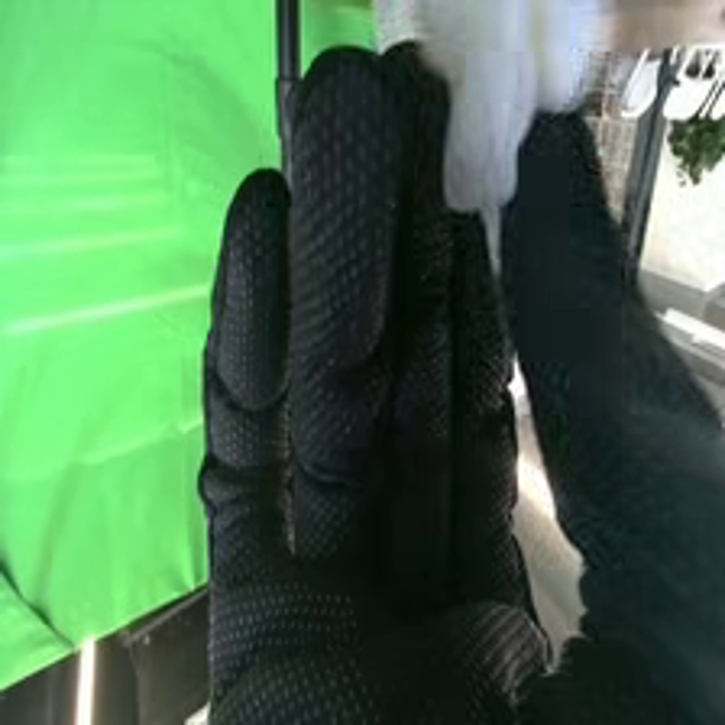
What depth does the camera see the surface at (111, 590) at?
120.1 cm
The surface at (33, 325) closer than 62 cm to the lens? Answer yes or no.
no
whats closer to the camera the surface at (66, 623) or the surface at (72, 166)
the surface at (72, 166)
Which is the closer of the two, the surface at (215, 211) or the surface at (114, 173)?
the surface at (114, 173)
